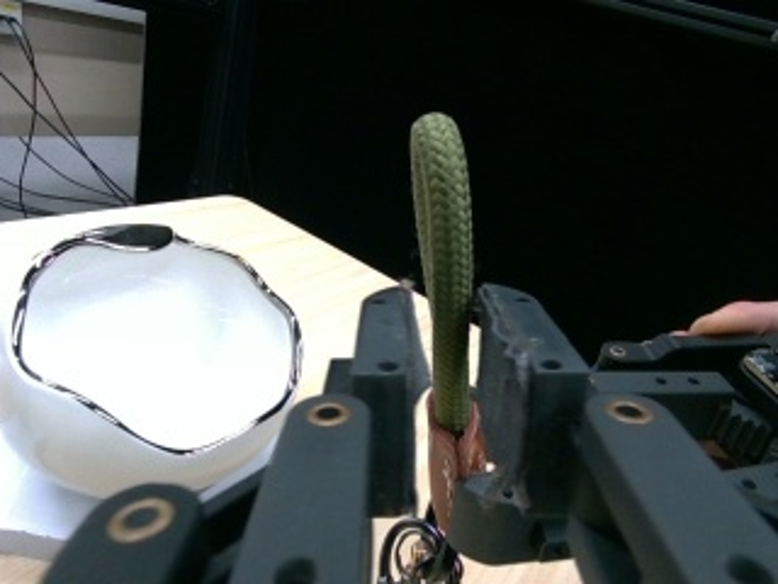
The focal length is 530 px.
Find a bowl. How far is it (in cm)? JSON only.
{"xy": [147, 351], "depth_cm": 29.0}
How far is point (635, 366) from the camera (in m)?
0.163
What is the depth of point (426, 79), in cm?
102.9
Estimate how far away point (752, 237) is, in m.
0.795
